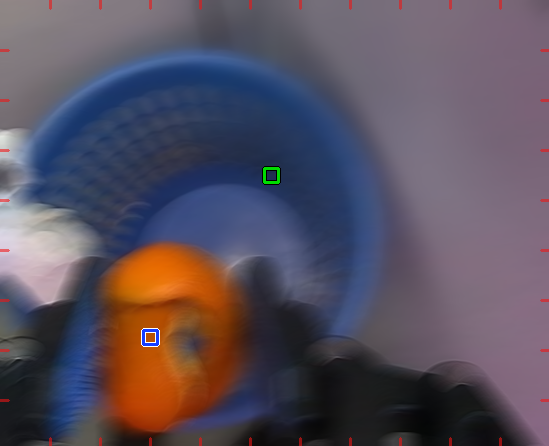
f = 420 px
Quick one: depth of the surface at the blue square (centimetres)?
9.4
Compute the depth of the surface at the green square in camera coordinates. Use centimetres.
42.2
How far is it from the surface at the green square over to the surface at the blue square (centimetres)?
33.7
